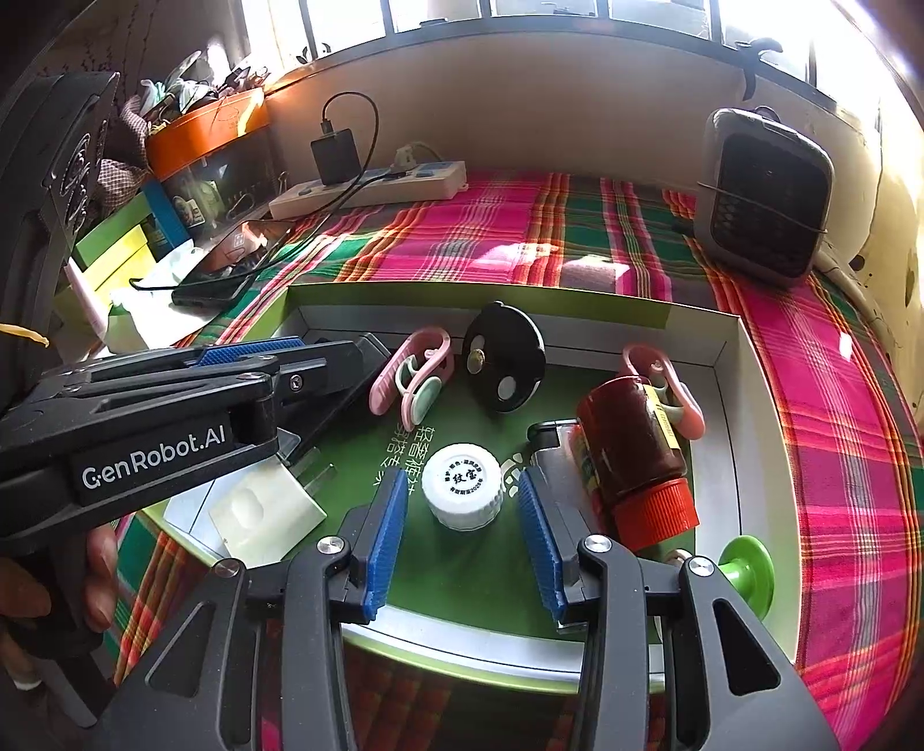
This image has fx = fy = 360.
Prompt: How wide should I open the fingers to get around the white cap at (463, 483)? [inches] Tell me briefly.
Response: The white cap at (463, 483): about 1.0in.

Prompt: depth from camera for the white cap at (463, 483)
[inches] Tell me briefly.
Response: 4.4in.

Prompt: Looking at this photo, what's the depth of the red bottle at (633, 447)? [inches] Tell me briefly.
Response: Roughly 4.0in from the viewpoint.

